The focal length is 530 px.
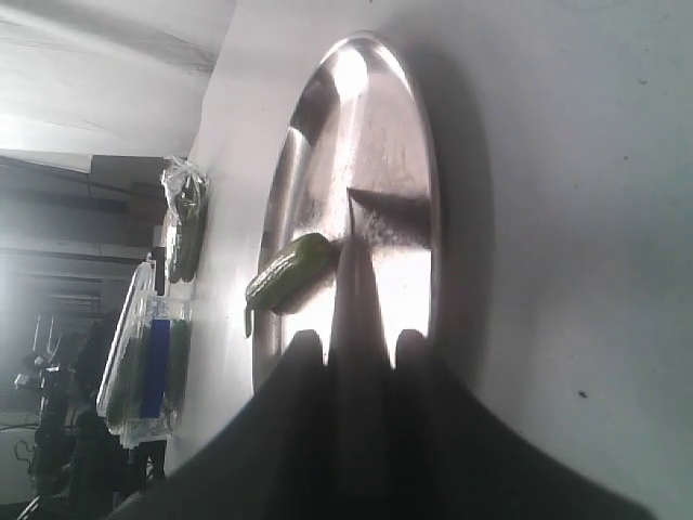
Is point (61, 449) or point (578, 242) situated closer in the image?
point (578, 242)

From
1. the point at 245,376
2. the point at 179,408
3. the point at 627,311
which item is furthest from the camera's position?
the point at 179,408

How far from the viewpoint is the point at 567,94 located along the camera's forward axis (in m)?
0.154

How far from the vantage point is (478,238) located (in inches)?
7.09

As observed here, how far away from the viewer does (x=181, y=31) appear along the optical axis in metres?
1.105

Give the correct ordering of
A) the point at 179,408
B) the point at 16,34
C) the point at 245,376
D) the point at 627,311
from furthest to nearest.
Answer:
the point at 16,34
the point at 179,408
the point at 245,376
the point at 627,311

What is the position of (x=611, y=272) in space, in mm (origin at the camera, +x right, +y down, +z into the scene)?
(64, 9, 130)

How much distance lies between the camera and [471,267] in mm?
180

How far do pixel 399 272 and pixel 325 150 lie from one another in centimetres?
13.9

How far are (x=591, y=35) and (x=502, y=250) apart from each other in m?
0.066

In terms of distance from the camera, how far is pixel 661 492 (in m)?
0.109

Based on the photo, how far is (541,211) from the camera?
0.155 metres

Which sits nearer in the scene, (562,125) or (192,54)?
(562,125)

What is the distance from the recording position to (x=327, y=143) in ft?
1.092

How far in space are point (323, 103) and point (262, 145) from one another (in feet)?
0.684

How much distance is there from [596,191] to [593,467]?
0.067 meters

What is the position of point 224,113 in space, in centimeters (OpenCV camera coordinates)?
(-19.1, -19.4, 84.6)

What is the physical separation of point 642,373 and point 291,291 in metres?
0.232

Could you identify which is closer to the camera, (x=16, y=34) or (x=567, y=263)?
(x=567, y=263)

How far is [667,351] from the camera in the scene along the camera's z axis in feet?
0.372

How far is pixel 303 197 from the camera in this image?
364 millimetres

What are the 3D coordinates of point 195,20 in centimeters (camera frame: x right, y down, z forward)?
(-29.8, -42.8, 106.7)
